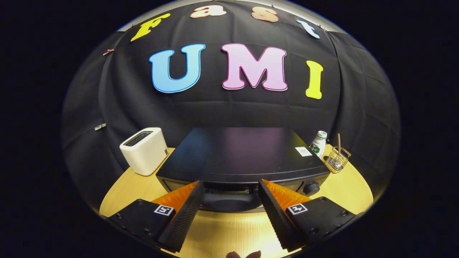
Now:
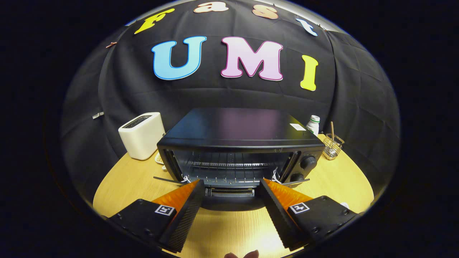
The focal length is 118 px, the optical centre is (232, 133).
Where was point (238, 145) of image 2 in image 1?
[236, 184]
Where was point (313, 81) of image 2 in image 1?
[318, 88]
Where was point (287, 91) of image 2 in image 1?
[292, 101]
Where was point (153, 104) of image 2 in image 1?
[154, 118]
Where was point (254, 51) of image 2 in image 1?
[256, 58]
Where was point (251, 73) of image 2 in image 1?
[254, 84]
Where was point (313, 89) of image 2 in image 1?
[319, 97]
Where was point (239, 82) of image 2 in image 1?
[242, 94]
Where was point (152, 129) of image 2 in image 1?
[154, 146]
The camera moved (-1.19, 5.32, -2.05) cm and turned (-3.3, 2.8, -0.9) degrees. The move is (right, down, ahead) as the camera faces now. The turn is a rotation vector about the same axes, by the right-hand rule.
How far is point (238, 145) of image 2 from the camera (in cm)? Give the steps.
In image 1: (236, 184)
Lens distortion: too large to triangulate
Depth ~ 17.9 cm
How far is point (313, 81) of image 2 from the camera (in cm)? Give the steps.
In image 1: (318, 88)
Lens distortion: too large to triangulate
Depth ~ 60.7 cm
